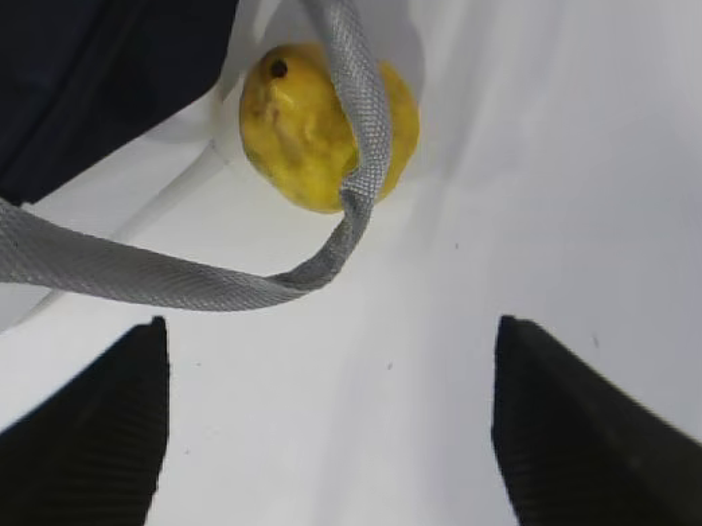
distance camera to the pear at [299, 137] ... 243 millimetres.
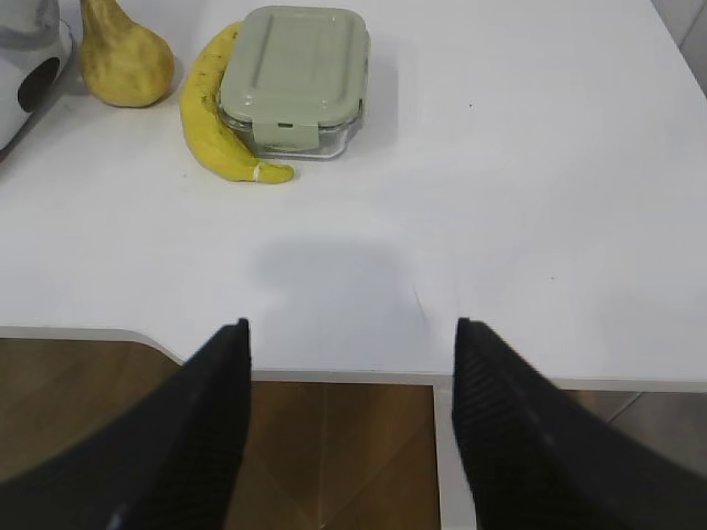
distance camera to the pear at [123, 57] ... 423 millimetres.
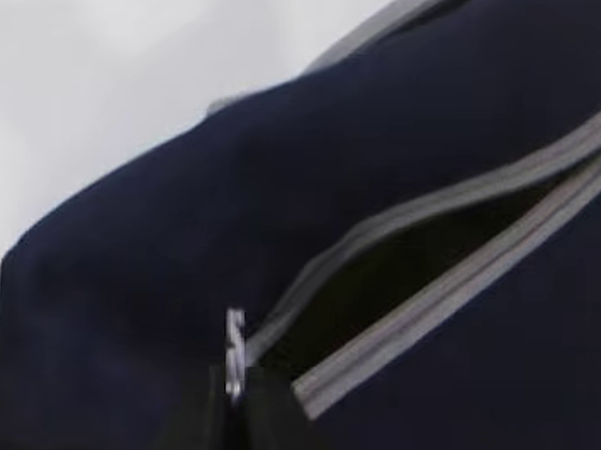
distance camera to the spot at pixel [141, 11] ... 522 millimetres.
